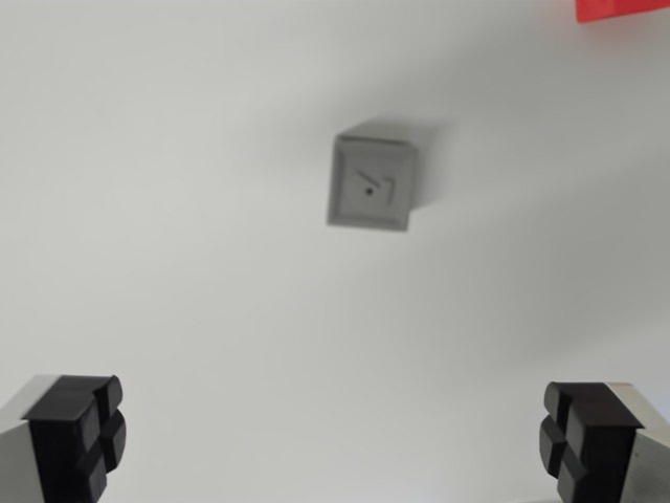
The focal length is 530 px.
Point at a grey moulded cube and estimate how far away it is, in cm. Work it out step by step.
Pixel: (373, 170)
Opposite edges: (332, 179), (412, 187)
Apparent span = sqrt((412 - 332)**2 + (187 - 179)**2) = 80 px
Real span ~ 5.2 cm
Depth = focal length * real span / apparent span = 530 * 5.2 / 80 = 34.5 cm
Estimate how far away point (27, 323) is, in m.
0.426
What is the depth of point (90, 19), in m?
0.361
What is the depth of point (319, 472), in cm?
46.3
